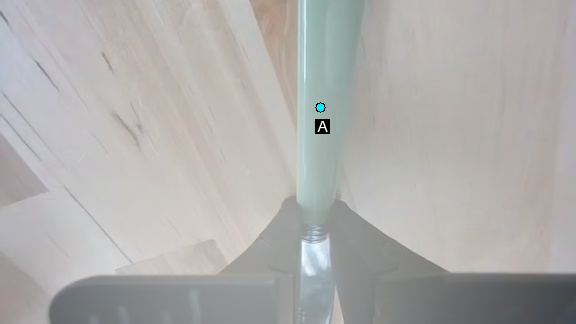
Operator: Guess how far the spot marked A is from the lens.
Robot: 7.9 centimetres
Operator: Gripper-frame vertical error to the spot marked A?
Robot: Up by 4.3 centimetres
